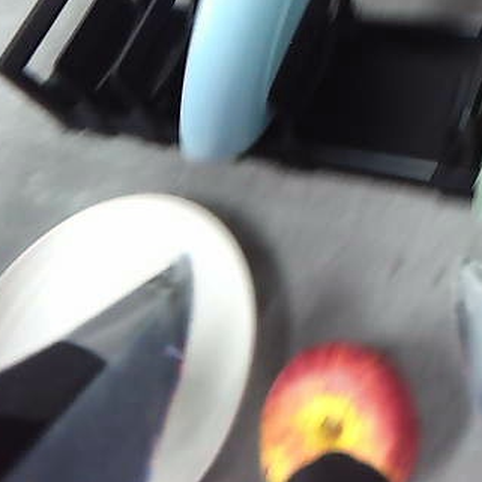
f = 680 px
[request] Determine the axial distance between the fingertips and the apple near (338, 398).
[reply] about 11.7 centimetres
